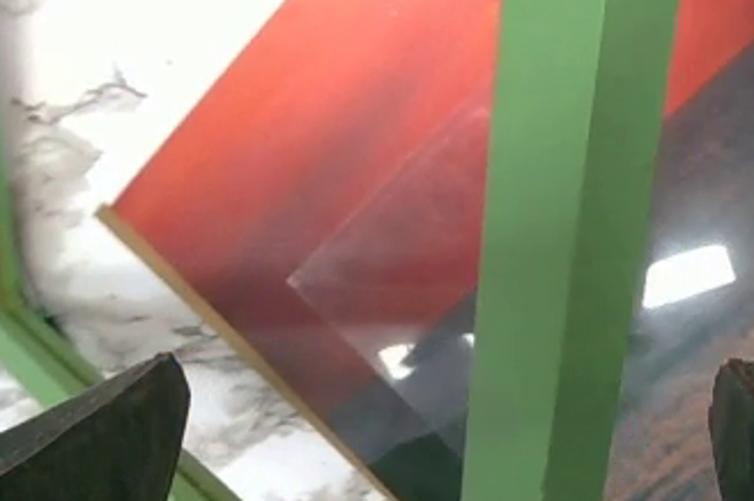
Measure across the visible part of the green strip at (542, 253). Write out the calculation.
Actual span ~ 2.7 cm
Edges: (484, 249), (640, 261)
Apparent span = sqrt((640 - 484)**2 + (261 - 249)**2) = 156 px
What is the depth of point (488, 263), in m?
0.158
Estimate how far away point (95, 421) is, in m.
0.114
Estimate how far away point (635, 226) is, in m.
0.151
